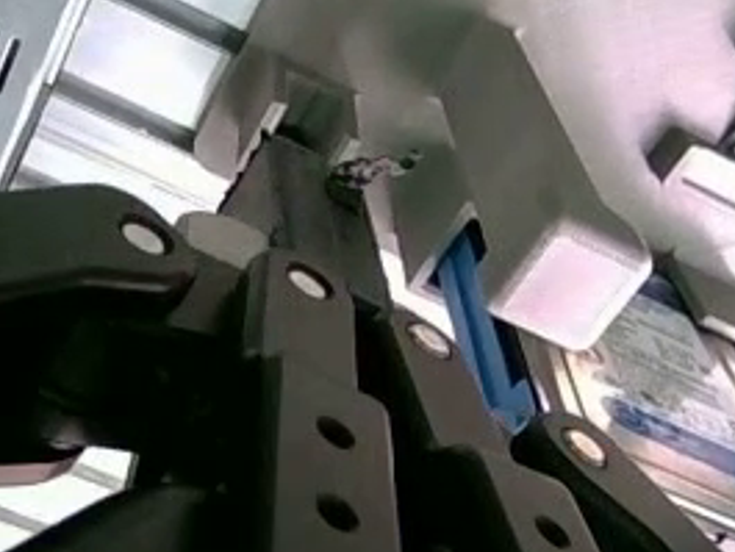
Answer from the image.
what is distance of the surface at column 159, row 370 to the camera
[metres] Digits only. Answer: 0.108
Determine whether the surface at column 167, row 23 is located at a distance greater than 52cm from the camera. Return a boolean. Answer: False
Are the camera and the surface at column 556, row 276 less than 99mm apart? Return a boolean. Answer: False
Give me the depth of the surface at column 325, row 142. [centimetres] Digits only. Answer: 34.9
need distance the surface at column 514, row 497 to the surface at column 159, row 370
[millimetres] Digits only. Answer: 36
